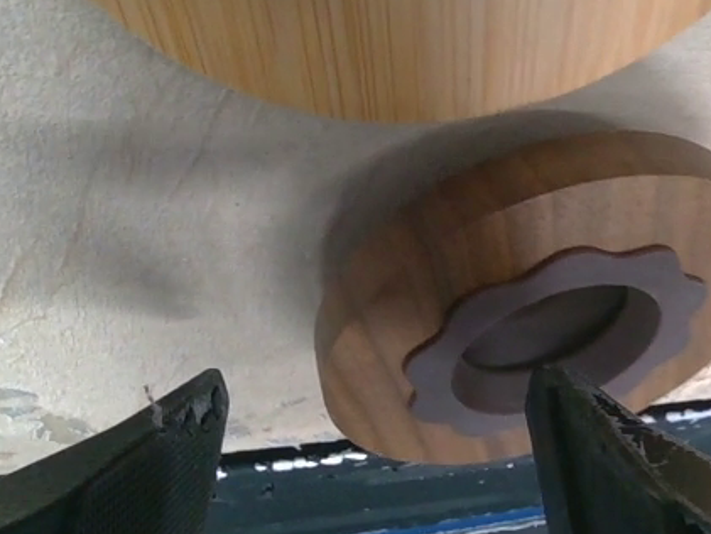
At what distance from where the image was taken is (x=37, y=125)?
11.9 centimetres

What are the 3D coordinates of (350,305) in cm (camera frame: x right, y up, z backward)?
(0.0, -0.7, -13.2)

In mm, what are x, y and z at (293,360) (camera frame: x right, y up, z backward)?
(-15, -23, -182)

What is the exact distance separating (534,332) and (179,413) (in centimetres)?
7.8

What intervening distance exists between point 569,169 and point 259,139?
0.176ft

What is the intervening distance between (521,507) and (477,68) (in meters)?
0.21

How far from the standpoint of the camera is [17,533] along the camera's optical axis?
0.244 ft

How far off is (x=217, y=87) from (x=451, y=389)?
78 mm

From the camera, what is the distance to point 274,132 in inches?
5.05

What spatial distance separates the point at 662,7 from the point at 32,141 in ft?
0.33

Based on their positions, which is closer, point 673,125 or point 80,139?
point 80,139

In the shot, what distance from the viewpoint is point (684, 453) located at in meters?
0.10

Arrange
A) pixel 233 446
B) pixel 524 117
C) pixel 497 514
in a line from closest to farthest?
pixel 524 117, pixel 233 446, pixel 497 514

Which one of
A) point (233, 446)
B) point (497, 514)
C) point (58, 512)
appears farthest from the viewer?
point (497, 514)

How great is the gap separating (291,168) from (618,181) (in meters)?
0.06

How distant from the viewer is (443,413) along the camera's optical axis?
16.0cm

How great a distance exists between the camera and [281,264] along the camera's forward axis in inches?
6.10

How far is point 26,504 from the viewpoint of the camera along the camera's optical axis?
8.4 centimetres

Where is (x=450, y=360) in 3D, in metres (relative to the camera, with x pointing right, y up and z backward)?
(0.019, -0.019, -0.144)

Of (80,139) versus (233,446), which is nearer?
(80,139)

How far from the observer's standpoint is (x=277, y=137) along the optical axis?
0.13 metres

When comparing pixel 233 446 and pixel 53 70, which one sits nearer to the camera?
pixel 53 70

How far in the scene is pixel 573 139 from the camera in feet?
0.41
